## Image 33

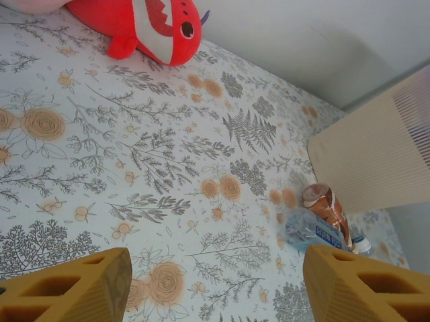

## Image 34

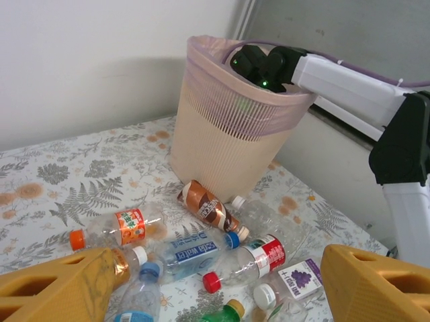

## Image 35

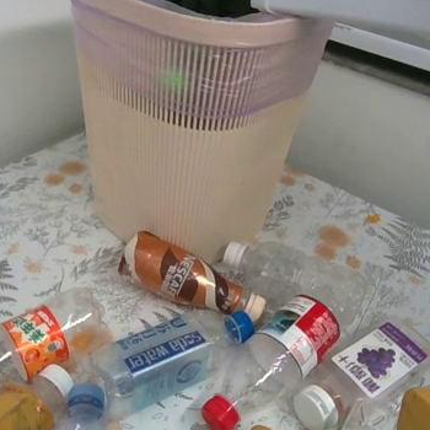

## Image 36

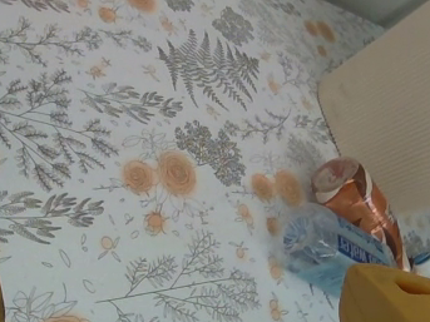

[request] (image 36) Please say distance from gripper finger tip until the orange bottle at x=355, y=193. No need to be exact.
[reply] 43cm.
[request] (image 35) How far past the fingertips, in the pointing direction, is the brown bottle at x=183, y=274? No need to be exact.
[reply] 38cm.
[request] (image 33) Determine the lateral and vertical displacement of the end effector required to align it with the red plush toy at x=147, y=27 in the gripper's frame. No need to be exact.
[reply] 9cm to the left, then 8cm up.
